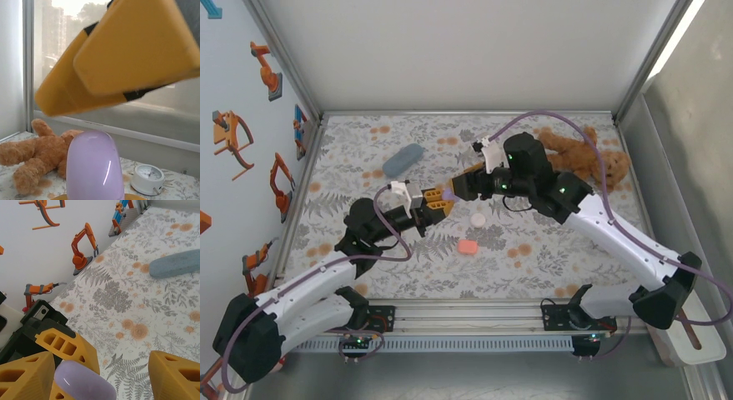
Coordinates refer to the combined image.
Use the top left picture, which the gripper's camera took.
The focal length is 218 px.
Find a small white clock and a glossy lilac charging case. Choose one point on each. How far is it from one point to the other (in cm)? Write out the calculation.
Small white clock: at (146, 178), depth ≈ 55.6 cm
Glossy lilac charging case: at (94, 192), depth ≈ 6.8 cm
Difference in the image plane ≈ 17.8 cm
Depth difference = 55.6 − 6.8 = 48.8 cm
Straight-line distance = √(difference in the image plane² + depth difference²) = √(17.8² + 48.8²) = 51.9 cm
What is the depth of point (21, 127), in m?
0.946
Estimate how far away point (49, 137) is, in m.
0.643
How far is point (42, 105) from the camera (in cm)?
12.7
